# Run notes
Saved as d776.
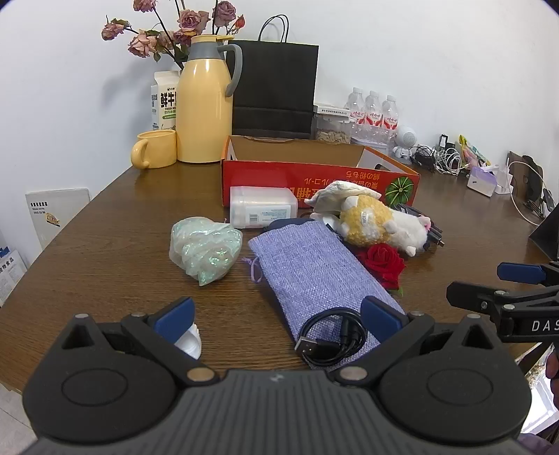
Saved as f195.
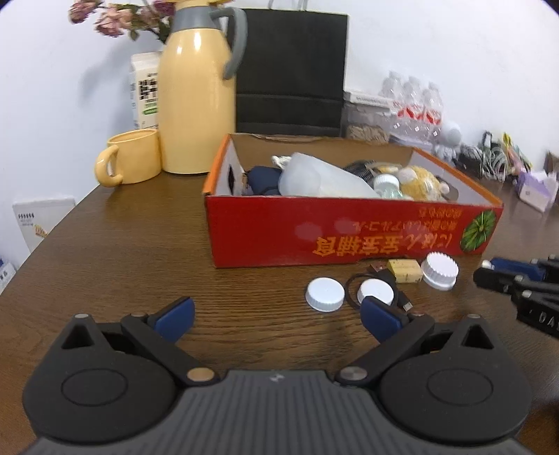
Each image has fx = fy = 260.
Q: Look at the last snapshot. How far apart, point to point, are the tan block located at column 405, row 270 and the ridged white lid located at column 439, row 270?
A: Approx. 3.6 centimetres
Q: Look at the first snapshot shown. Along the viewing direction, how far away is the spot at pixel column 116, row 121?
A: Approx. 71.6 centimetres
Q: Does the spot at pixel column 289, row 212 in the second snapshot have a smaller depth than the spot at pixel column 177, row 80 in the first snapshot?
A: Yep
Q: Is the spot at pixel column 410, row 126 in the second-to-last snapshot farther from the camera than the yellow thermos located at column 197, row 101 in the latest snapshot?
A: Yep
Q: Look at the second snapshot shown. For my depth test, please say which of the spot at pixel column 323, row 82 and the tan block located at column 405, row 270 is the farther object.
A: The spot at pixel column 323, row 82
